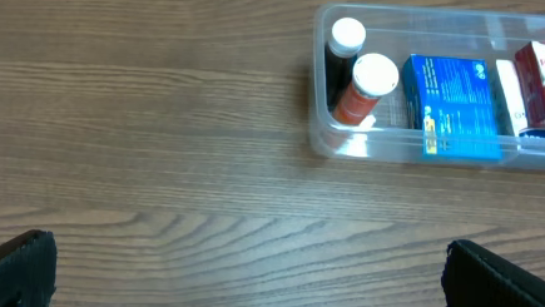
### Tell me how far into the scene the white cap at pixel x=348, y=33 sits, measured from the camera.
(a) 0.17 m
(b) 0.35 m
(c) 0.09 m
(b)

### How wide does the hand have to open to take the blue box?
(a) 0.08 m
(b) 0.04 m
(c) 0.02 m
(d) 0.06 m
(a)

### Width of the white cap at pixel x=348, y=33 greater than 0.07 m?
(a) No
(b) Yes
(a)

